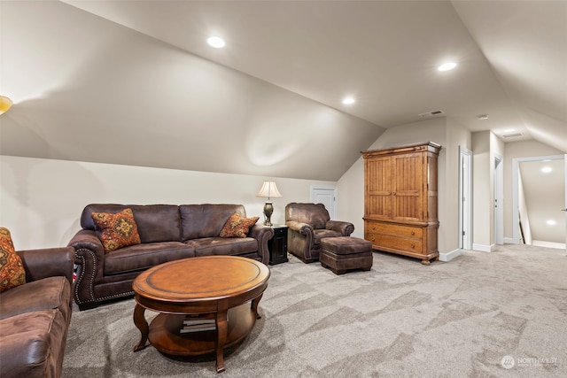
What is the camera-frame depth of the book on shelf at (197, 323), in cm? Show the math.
Edge pixels: (182, 323), (215, 321)
Physical size across the line of sight ≈ 24.5 cm
Apparent size = √((215 - 182)² + (323 - 321)²) = 33 px
Focal length ≈ 250 px
Distance from the camera = focal length · physical size / apparent size = 250 · 24.5 / 33 = 185.6 cm
